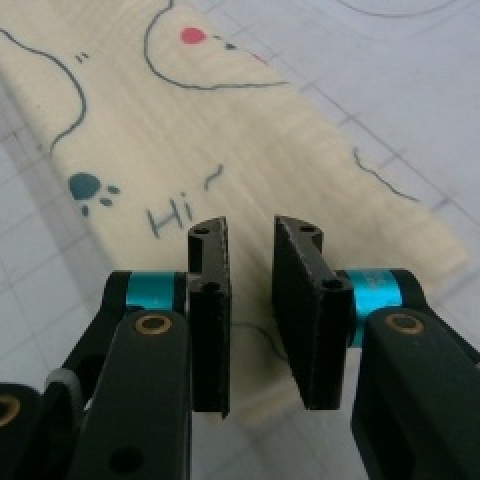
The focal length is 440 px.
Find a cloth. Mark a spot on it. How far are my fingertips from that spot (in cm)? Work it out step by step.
Where the fingertips would meet: pixel (239, 265), depth ≈ 11.2 cm
Cloth: pixel (187, 139), depth ≈ 13.3 cm
Ahead = object depth - fingertip depth = 13.3 - 11.2 = 2.1 cm
Right of the fingertips ≈ -1.4 cm
Down from the fingertips ≈ -3.7 cm
Straight-line distance = √(ahead² + right² + down²) = √(2.1² + (-1.4)² + (-3.7)²) = 4.5 cm
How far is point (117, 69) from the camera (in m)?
0.162
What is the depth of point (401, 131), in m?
0.133
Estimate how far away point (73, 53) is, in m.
0.171
